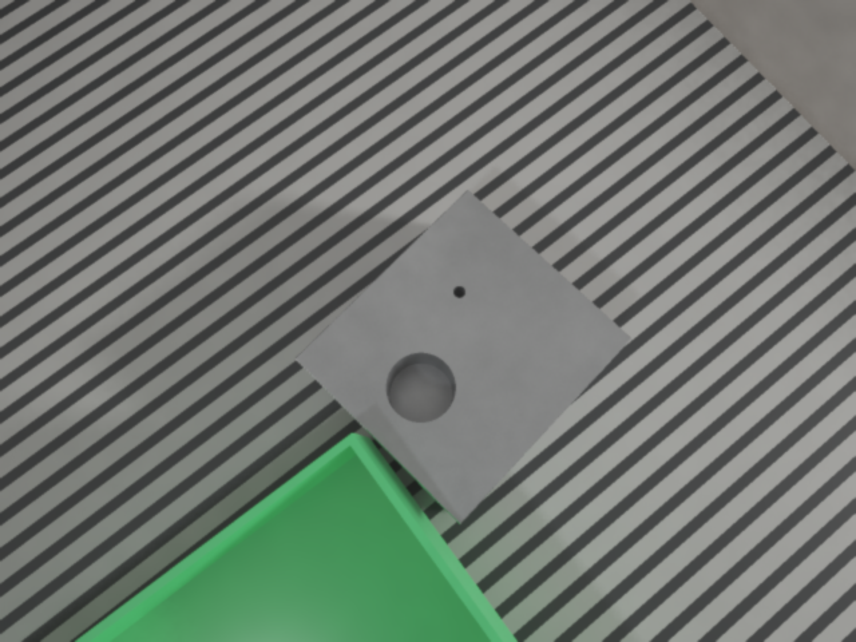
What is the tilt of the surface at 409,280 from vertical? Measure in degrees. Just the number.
90
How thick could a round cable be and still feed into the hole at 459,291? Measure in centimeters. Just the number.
0.7
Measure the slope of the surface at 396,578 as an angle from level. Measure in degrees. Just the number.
0
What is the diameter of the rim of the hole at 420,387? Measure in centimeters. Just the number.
3.6
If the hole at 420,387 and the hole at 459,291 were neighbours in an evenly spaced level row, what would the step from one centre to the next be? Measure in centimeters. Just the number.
5.5
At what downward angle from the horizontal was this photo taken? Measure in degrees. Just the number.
79
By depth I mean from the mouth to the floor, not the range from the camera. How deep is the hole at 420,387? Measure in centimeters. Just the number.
4.3
